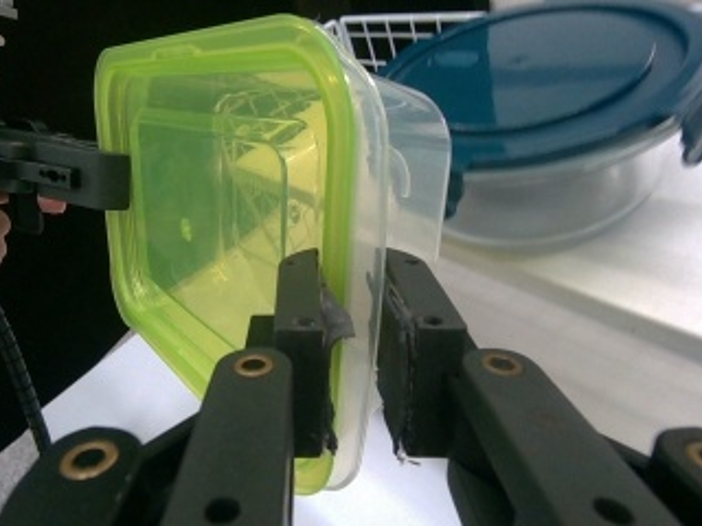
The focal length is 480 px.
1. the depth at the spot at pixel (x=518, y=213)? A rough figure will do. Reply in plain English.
Its depth is about 22 cm.
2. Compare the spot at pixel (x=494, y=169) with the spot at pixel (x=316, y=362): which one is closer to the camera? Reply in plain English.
It's the spot at pixel (x=316, y=362).
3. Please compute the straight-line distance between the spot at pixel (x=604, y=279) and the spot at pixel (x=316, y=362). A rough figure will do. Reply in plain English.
Around 18 cm.
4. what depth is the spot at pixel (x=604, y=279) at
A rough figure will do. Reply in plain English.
21 cm.
